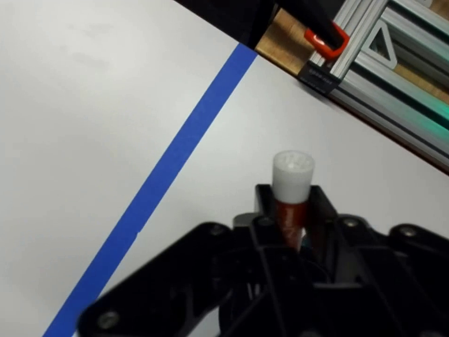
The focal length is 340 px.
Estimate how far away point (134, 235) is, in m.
0.338
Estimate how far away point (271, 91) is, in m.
0.362
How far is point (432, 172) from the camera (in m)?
0.364
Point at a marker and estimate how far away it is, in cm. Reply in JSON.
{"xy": [293, 164], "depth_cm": 15.6}
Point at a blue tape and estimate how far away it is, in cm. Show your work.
Position in the image: (90, 286)
Opposite edges: (139, 188), (159, 201)
Size in pixels = √((159 - 139)² + (201 - 188)²) = 24 px
Physical size ≈ 2.4 cm
Depth = focal length × physical size / size in pixels = 340 × 2.4 / 24 = 34.0 cm
